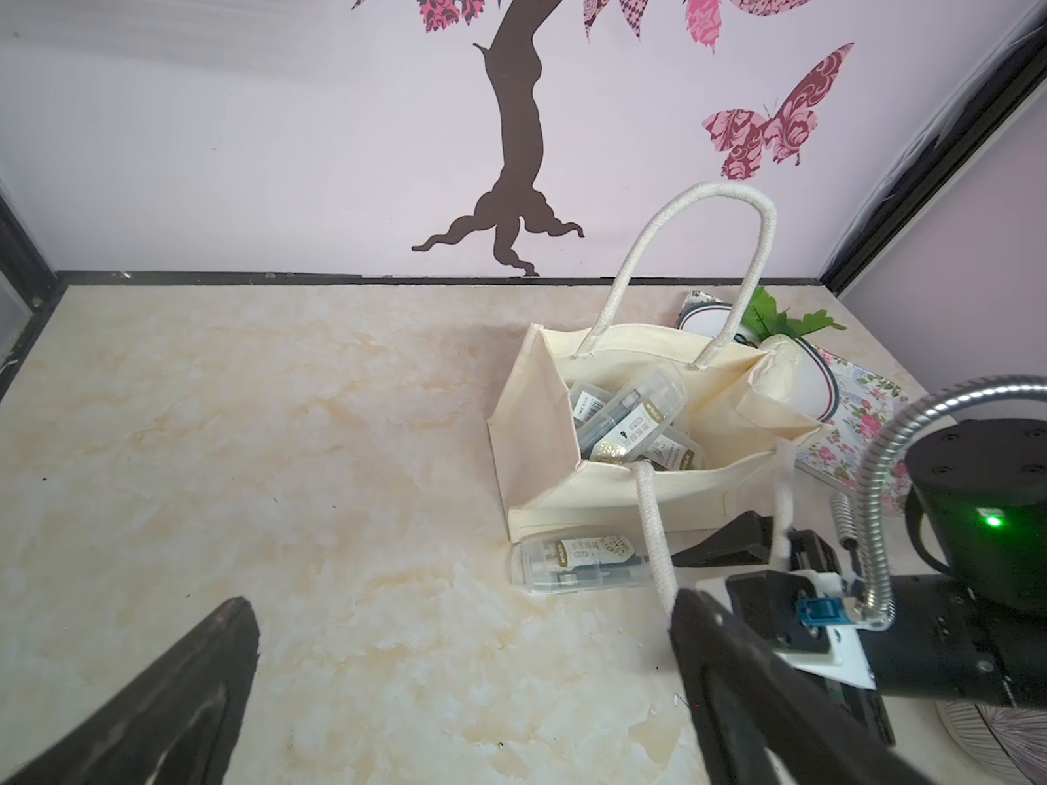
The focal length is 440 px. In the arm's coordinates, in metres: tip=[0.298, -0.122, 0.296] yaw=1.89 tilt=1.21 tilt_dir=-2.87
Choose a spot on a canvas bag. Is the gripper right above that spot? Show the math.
Canvas bag: at (556, 488)
Going straight down, the gripper lands at: (409, 748)
Error right in the image ≈ 0.096 m
Error up in the image ≈ 0.137 m
Image right, in the arm's axes = (cos(yaw), sin(yaw)) = (cos(1.89), sin(1.89)) = (-0.314, 0.949)
Image up, in the arm's axes = (-sin(yaw), cos(yaw)) = (-0.949, -0.314)
Move = error right · image right + error up · image up = 0.096 · (-0.314, 0.949) + 0.137 · (-0.949, -0.314) = (-0.160, 0.048) m
Goal = tip + move = (0.298, -0.122) + (-0.160, 0.048) = (0.138, -0.074) m
Distance to move = √((-0.160)² + 0.048²) = 0.167 m
Lined up (within 0.02 m)? 0.167 ≥ 0.02, so no
